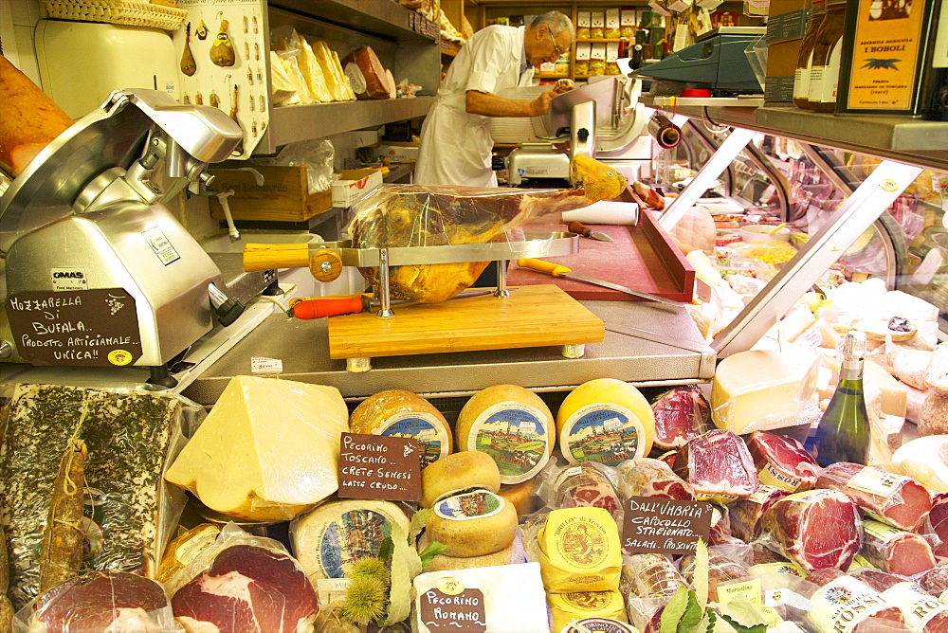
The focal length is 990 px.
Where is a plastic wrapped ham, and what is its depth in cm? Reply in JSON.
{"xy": [462, 224], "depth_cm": 202.9}
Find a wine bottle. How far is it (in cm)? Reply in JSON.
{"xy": [846, 411], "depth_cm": 201.3}
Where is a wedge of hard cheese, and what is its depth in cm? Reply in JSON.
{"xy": [265, 448], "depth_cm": 171.0}
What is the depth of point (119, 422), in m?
1.773
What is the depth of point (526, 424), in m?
1.909
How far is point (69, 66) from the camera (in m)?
2.310
